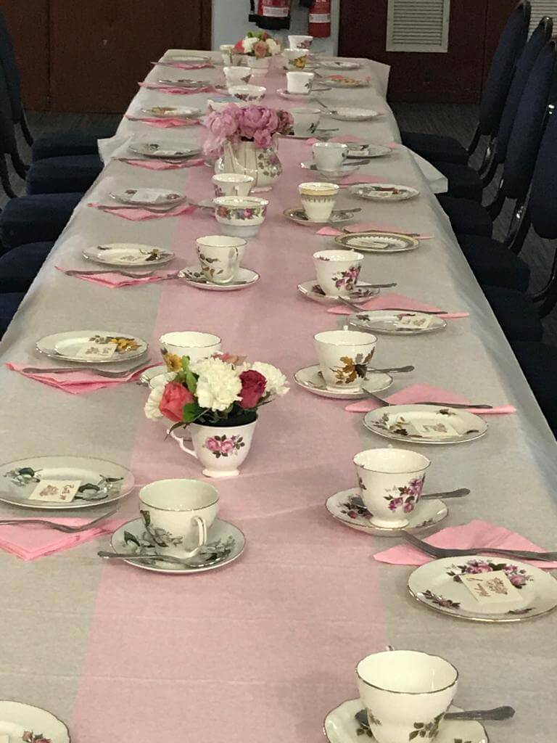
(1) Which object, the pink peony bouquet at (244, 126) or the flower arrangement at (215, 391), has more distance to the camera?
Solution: The pink peony bouquet
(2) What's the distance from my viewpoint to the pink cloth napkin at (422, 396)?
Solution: 2.60 m
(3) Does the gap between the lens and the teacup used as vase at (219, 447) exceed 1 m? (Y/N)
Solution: Y
